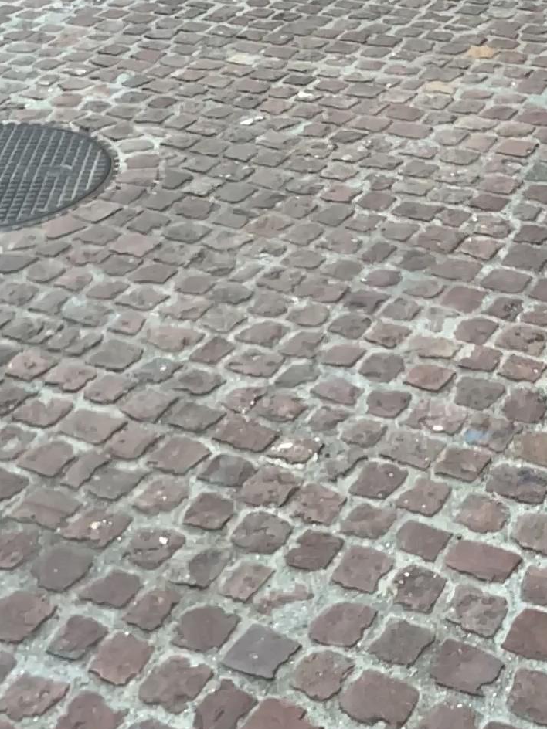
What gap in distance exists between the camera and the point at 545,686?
68.7 inches

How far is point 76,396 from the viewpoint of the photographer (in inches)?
95.2

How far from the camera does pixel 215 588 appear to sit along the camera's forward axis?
1951 mm

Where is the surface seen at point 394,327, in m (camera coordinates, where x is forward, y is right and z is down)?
(2.58, 0.25, -0.08)

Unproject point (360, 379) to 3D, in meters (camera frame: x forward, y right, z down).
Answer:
(2.42, 0.17, 0.03)

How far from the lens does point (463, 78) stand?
3755 millimetres

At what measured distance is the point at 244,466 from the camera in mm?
2207

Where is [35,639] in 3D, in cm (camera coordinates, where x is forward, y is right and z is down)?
(188, -36, 42)

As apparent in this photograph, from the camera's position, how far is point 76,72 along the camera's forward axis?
3972mm

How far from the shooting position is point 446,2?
14.4 feet

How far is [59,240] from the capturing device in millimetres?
2992

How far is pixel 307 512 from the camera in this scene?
2091mm
